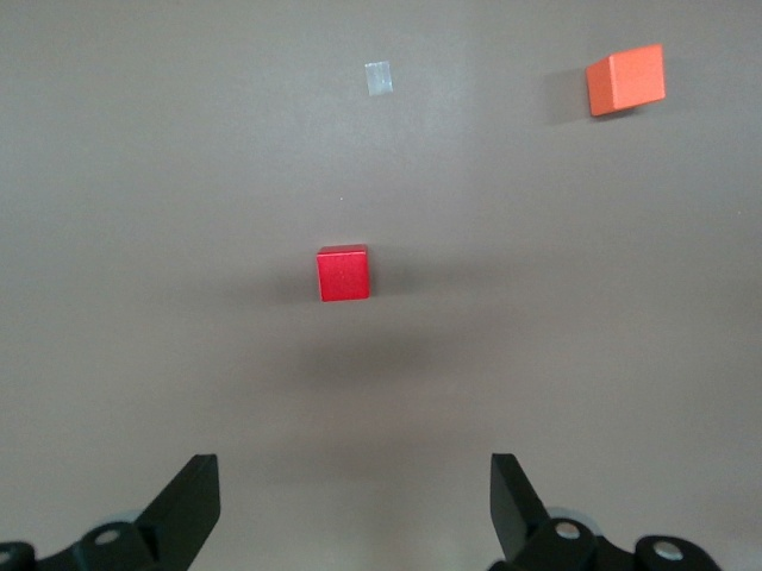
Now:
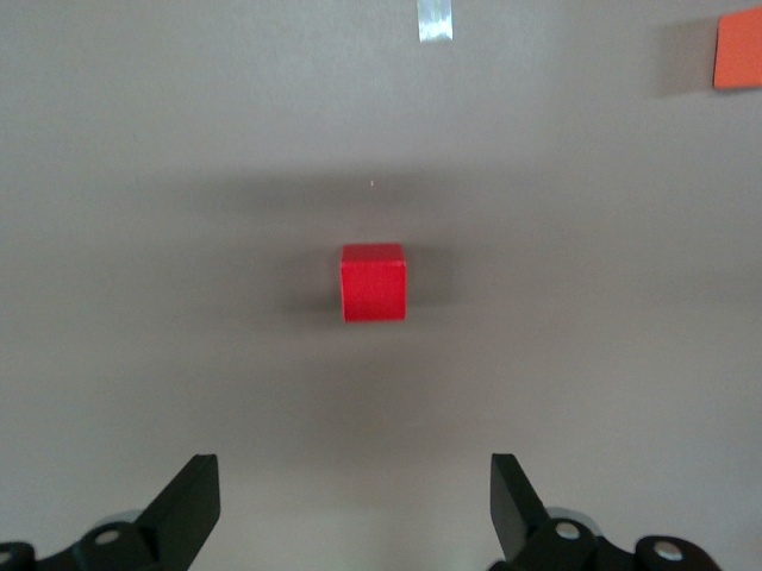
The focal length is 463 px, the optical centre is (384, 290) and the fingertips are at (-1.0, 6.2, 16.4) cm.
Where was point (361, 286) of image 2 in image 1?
[332, 269]
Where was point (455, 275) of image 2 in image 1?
[410, 267]
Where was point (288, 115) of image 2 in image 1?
[278, 152]
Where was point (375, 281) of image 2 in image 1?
[343, 266]
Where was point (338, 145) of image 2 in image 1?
[314, 172]
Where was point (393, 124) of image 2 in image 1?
[354, 154]
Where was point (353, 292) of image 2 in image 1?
[326, 274]
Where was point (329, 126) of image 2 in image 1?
[307, 158]
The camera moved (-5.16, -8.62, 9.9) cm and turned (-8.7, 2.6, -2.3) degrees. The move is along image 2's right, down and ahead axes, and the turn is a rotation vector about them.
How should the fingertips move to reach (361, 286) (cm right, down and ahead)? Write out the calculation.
Match in image 1: (332, 269)
Lens distortion: small
Corrected for the turn = (332, 269) rotated by (8.7, -2.6, 2.3) degrees = (312, 195)
Parallax in y = 195 - 286 = -91 px
Pixels from centre = 195 - 290 = -95 px
Depth = (focal length · move down - pixels from centre · move ahead) / parallax = (463 · (-8.62) - (-95) · 9.9) / (-91) = (-3991.06 - (-940.5)) / (-91) = -3050.56 / (-91) = 33.5 cm
Right of the camera = (x - centre x) · depth / focal length = (361 - 384) · 33.5 / 463 = -1.7 cm
Down from the camera = (y - centre y) · depth / focal length = (286 - 290) · 33.5 / 463 = -0.3 cm
Offset = (right, down, depth) - fingertips = (-1.7, -0.3, 33.5) - (-1.0, 6.2, 16.4) = (-0.7, -6.5, 17.1) cm
If I closed now, would that point be between the fingertips? no
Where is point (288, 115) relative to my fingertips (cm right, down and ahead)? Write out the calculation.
Match in image 1: (278, 152)
Lens distortion: small
Corrected for the turn = (278, 152) rotated by (8.7, -2.6, 2.3) degrees = (256, 64)
Parallax in y = 64 - 115 = -51 px
Pixels from centre = 64 - 290 = -226 px
Depth = (focal length · move down - pixels from centre · move ahead) / parallax = (463 · (-8.62) - (-226) · 9.9) / (-51) = (-3991.06 - (-2237.4)) / (-51) = -1753.66 / (-51) = 34.4 cm
Right of the camera = (x - centre x) · depth / focal length = (288 - 384) · 34.4 / 463 = -7.1 cm
Down from the camera = (y - centre y) · depth / focal length = (115 - 290) · 34.4 / 463 = -13.0 cm
Offset = (right, down, depth) - fingertips = (-7.1, -13.0, 34.4) - (-1.0, 6.2, 16.4) = (-6.1, -19.2, 18.0) cm
If I closed now, would that point be between the fingertips? no
